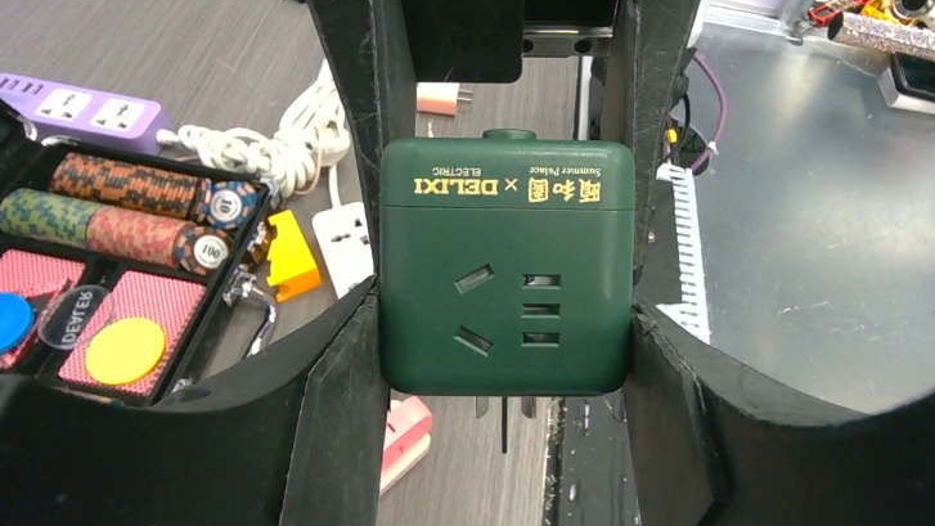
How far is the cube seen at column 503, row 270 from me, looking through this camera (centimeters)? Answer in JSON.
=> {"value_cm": 11.9}
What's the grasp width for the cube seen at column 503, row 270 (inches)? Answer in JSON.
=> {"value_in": 2.1}
